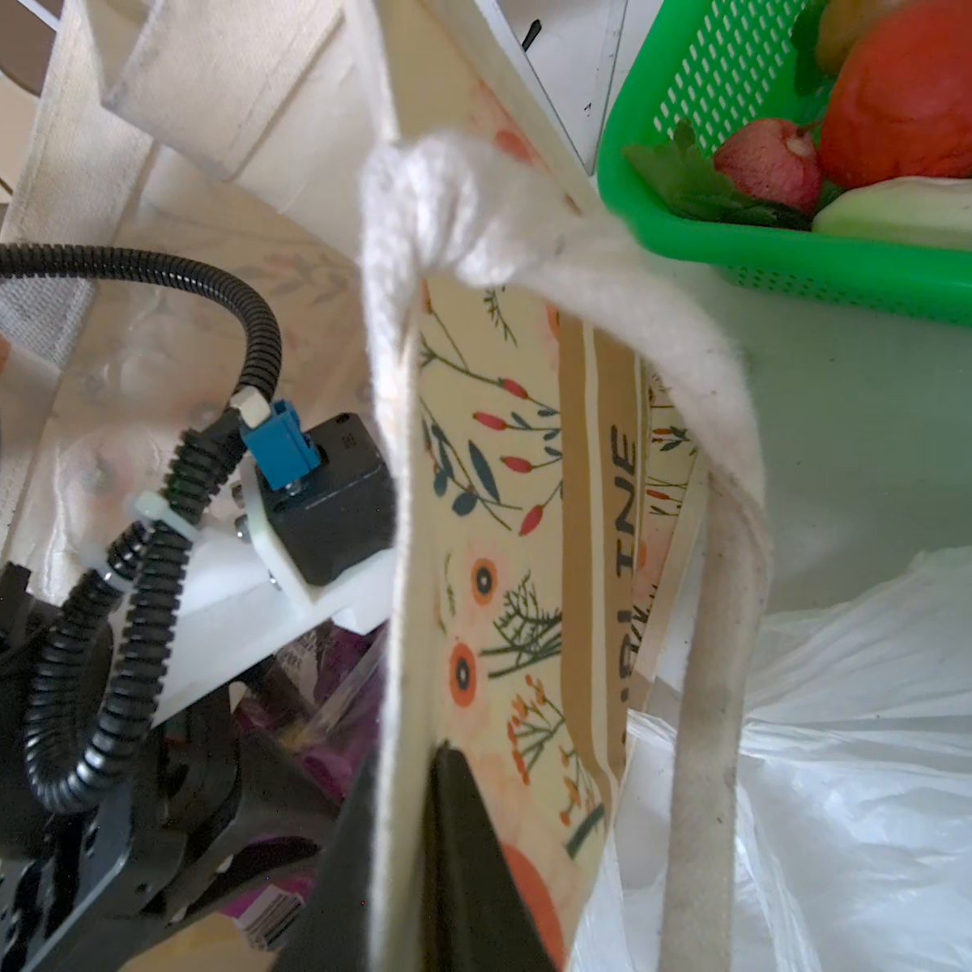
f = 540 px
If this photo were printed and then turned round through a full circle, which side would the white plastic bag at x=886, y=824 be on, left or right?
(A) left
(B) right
(B) right
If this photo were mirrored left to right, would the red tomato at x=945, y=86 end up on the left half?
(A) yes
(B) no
(A) yes
